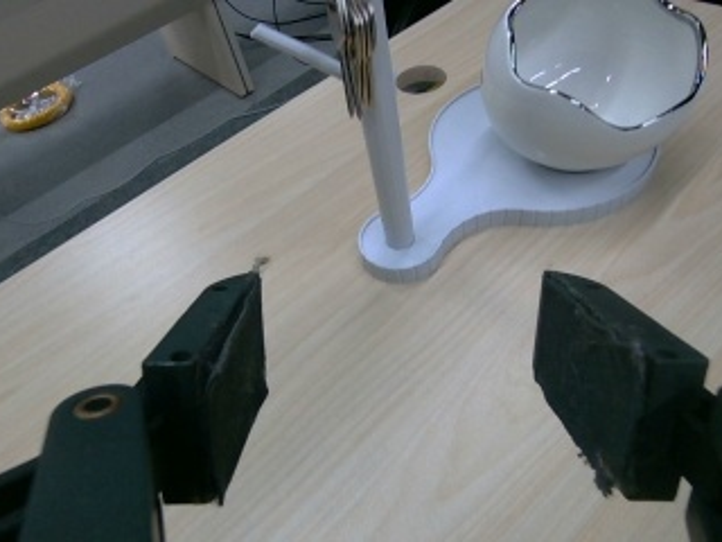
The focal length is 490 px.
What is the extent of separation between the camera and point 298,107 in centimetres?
48.5

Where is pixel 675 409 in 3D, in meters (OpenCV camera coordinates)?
(0.045, 0.020, 0.069)

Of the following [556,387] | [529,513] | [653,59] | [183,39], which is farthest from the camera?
[183,39]

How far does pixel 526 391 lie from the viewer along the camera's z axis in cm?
27.3

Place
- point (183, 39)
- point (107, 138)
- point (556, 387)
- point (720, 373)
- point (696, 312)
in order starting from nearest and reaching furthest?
point (556, 387) → point (720, 373) → point (696, 312) → point (107, 138) → point (183, 39)

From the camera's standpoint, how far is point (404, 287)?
1.083 ft

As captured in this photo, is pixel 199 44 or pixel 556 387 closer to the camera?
pixel 556 387

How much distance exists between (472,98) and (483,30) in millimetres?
142

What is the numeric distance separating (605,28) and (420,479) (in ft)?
1.076

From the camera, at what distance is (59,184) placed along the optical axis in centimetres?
165.0

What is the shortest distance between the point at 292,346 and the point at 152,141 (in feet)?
5.374

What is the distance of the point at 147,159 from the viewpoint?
1.652 m

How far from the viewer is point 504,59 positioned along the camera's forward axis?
0.304 meters

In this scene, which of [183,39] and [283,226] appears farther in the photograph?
[183,39]

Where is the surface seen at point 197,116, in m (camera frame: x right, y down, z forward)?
(-0.589, -0.557, 1.763)

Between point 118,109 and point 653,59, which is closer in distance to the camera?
point 653,59

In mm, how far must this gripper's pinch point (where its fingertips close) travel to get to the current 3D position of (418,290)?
216

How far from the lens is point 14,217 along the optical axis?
1.574 metres

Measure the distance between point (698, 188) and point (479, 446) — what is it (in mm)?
244

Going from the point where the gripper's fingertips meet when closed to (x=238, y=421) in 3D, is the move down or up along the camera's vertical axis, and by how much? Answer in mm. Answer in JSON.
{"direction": "down", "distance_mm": 18}

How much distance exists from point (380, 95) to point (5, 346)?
1.073ft

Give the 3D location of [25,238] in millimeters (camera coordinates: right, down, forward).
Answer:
(-1031, -101, 1502)

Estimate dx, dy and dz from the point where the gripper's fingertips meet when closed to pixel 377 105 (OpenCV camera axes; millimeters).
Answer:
(-2, -90, 131)

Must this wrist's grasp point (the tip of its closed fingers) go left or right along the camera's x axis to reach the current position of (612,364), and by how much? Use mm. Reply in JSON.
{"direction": "right", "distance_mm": 29}

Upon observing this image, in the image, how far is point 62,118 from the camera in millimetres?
1918

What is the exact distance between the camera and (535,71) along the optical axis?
1.188ft

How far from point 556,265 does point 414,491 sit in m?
0.170
